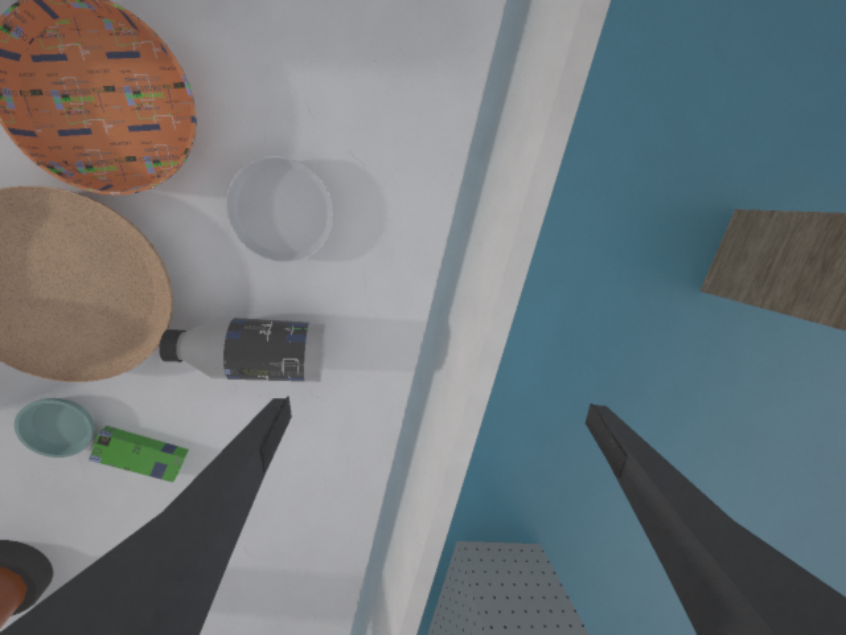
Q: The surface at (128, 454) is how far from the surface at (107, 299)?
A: 162 mm
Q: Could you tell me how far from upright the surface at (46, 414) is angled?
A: 90°
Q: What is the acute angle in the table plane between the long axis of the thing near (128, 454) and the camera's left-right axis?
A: 28°
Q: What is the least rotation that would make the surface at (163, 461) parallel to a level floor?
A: 0°
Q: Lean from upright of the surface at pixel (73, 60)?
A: 90°
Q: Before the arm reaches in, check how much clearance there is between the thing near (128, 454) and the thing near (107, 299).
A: 61 mm
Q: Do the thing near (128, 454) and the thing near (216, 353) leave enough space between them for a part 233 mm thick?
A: no
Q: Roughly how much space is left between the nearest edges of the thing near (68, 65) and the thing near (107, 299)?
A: 6 mm
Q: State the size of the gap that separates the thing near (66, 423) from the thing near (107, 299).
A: 28 mm
